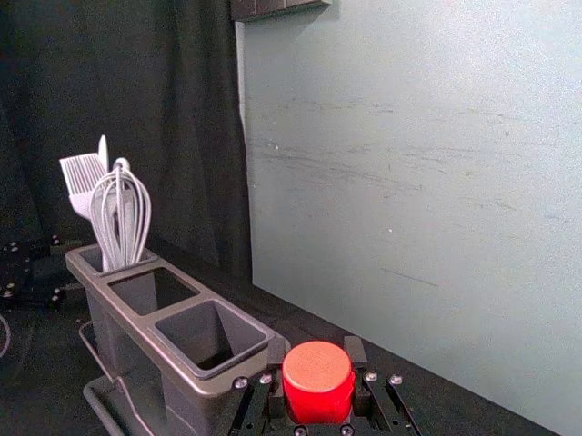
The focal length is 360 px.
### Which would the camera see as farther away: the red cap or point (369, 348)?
point (369, 348)

